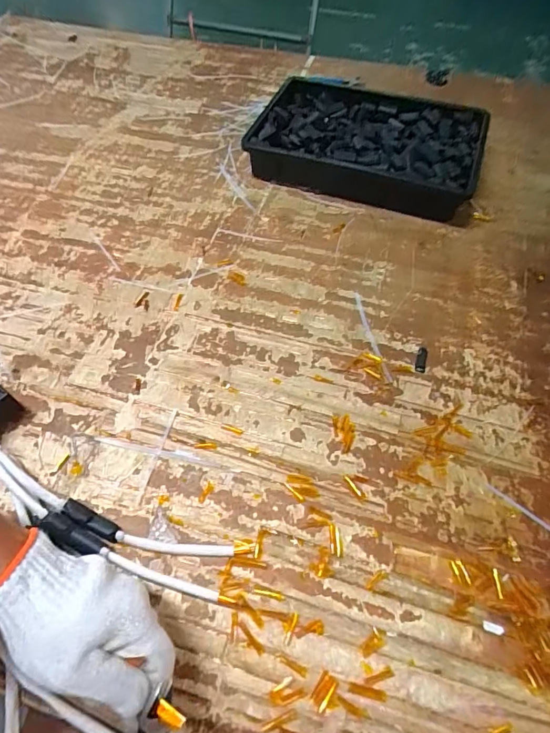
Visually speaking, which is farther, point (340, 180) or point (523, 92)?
point (523, 92)

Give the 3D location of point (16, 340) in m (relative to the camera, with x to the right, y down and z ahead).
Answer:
(-0.336, -0.033, 0.540)

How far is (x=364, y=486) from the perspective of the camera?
442mm

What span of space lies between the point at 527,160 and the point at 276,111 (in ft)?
1.50

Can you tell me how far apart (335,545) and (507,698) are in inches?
7.10

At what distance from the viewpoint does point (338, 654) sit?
0.36m

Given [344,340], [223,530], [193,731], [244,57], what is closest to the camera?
[193,731]

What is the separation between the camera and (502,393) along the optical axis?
503mm

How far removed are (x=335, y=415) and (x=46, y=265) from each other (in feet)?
1.53

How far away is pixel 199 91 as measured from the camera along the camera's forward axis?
0.87 metres

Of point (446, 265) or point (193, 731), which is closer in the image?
point (193, 731)

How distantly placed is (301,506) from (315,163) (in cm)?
50.8

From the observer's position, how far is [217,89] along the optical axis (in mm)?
856

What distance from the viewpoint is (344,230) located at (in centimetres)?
64.9

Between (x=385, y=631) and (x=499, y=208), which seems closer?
(x=385, y=631)

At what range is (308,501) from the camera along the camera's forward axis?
0.43 m

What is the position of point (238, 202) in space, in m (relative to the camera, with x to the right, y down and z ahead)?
(-0.060, -0.271, 0.685)

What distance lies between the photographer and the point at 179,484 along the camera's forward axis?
0.44 meters

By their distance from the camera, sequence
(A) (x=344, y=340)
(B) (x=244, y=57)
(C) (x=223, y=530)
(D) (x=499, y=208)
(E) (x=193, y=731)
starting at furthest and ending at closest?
(B) (x=244, y=57)
(D) (x=499, y=208)
(A) (x=344, y=340)
(C) (x=223, y=530)
(E) (x=193, y=731)

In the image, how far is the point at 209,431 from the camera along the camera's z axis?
477 mm

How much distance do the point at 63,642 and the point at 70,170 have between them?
72.1 cm

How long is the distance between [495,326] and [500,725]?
422 millimetres

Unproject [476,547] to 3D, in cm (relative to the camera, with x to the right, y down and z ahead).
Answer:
(19.9, 17.9, 41.0)
